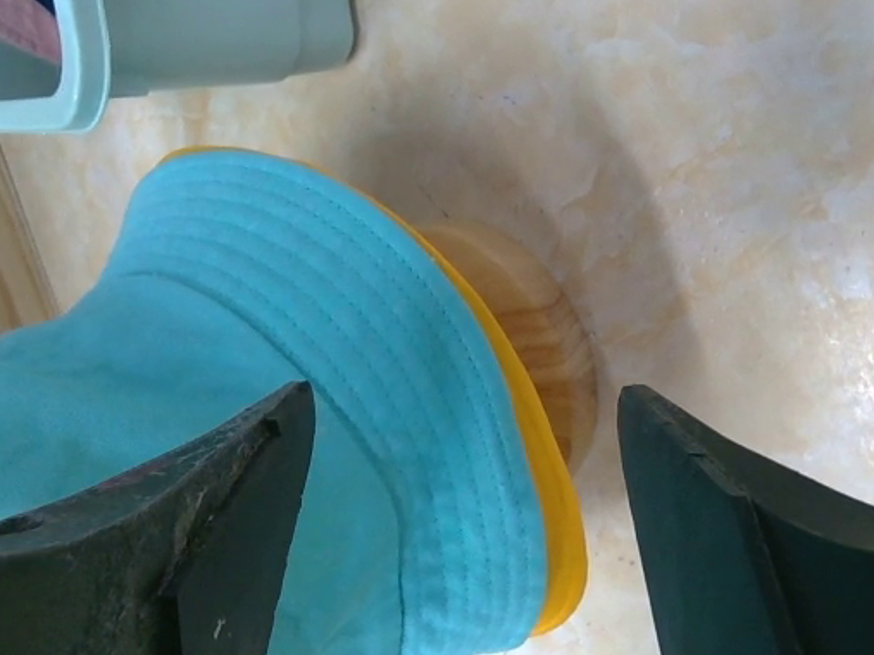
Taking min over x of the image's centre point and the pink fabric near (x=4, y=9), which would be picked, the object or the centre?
the object
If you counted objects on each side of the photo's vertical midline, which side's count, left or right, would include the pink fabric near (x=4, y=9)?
left
